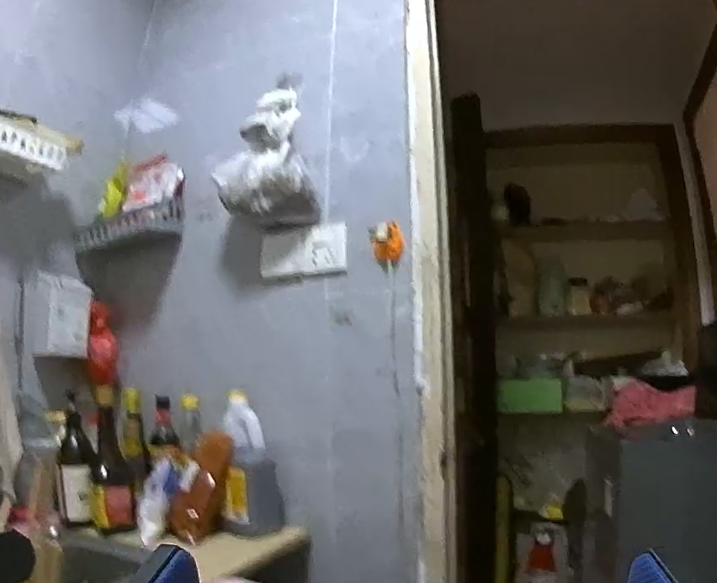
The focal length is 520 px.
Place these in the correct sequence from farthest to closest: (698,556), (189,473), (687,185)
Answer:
(687,185), (698,556), (189,473)

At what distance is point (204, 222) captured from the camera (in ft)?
3.454

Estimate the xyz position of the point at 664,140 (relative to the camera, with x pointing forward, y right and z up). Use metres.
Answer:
(1.847, 1.241, 0.701)

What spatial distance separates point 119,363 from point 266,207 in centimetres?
51.1

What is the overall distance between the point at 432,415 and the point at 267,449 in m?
0.287

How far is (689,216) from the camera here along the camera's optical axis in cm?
175.5

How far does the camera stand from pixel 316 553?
2.772 ft

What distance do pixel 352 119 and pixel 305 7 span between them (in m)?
0.370

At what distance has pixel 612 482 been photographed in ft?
3.419

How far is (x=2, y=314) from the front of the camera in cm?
85.5

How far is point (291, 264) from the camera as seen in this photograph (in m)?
0.950

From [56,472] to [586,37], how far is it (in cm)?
215.6

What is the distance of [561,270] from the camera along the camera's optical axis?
6.627ft

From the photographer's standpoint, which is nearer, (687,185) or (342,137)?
(342,137)

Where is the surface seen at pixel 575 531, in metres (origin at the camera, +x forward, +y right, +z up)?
(1.507, 0.735, -0.791)

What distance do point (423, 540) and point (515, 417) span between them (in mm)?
1260

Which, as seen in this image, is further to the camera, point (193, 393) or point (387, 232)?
point (193, 393)

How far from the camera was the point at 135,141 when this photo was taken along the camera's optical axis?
1193 millimetres

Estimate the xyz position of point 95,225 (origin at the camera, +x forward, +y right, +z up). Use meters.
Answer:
(1.038, -0.577, 0.169)

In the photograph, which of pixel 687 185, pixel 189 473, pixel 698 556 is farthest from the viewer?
pixel 687 185

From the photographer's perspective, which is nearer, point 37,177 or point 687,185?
point 37,177

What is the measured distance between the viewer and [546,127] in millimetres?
2056

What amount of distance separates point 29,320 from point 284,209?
0.569 m
